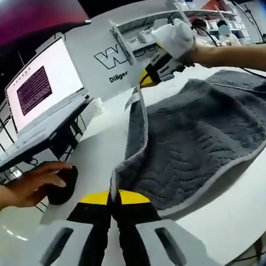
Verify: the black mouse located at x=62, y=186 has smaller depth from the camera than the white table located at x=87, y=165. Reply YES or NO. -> YES
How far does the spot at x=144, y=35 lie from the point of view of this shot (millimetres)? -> 1752 millimetres
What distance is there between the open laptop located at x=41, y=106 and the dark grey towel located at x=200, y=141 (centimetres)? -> 43.1 centimetres
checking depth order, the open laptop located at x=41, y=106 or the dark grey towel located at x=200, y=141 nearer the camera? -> The dark grey towel
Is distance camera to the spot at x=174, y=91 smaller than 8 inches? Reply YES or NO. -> NO
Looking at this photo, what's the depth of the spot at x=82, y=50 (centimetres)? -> 218.4 centimetres
